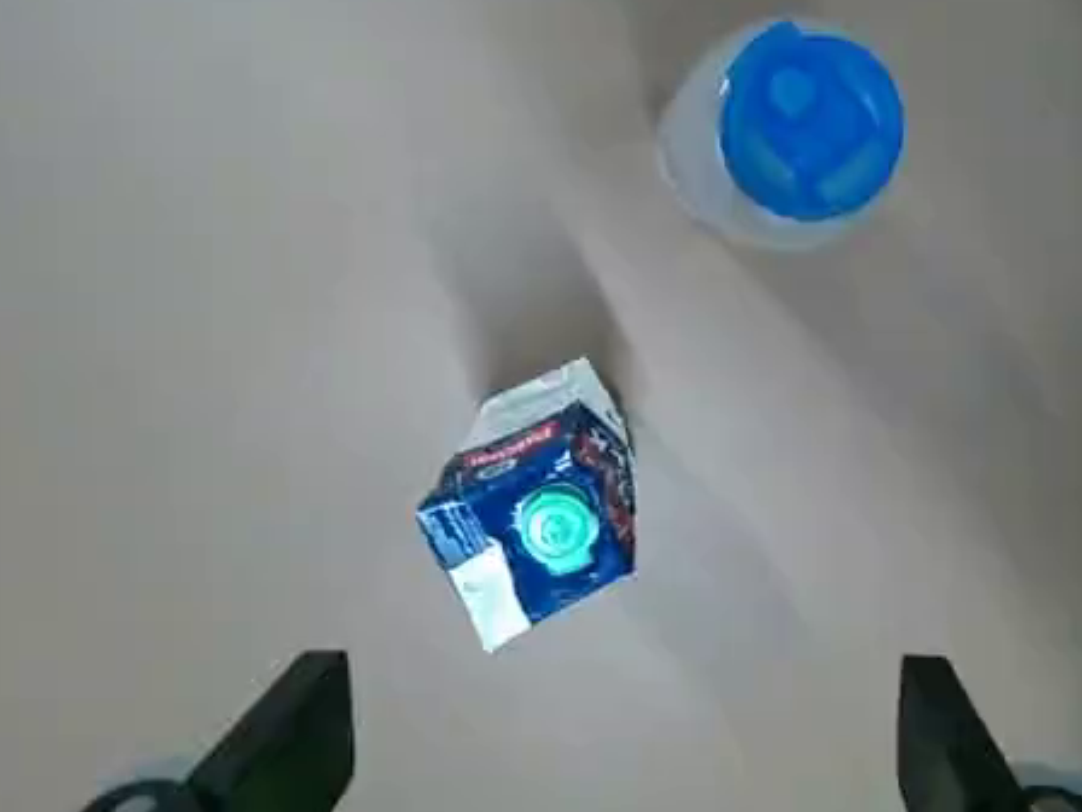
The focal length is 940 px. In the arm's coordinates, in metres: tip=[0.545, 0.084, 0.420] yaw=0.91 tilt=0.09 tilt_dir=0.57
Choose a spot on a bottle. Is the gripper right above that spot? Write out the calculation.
Bottle: pixel (781, 131)
Spot straight below the gripper: (621, 339)
Error right in the picture ≈ 0.054 m
Error up in the picture ≈ 0.102 m
Picture right, in the arm's axes = (cos(yaw), sin(yaw)) = (cos(0.91), sin(0.91)) = (0.614, 0.790)
Picture up, in the arm's axes = (-sin(yaw), cos(yaw)) = (-0.790, 0.614)
Move = error right × picture right + error up × picture up = 0.054 × (0.614, 0.790) + 0.102 × (-0.790, 0.614) = (-0.047, 0.105) m
New position = tip + move = (0.545, 0.084) + (-0.047, 0.105) = (0.498, 0.189) m
Distance to move = √((-0.047)² + 0.105²) = 0.115 m
Lined up (within 0.02 m)? 0.115 ≥ 0.02, so no
